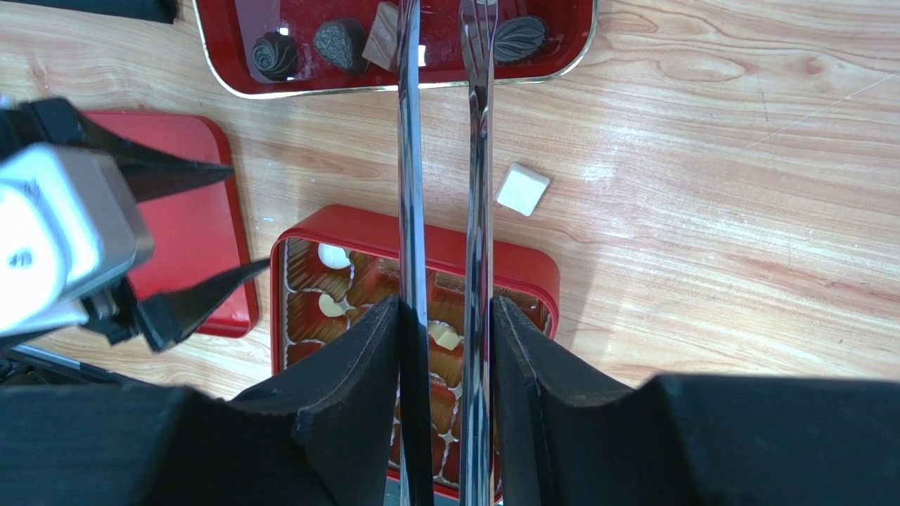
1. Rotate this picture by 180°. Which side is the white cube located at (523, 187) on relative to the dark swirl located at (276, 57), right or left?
Left
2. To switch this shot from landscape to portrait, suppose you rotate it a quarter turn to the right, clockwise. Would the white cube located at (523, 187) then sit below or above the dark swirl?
Below
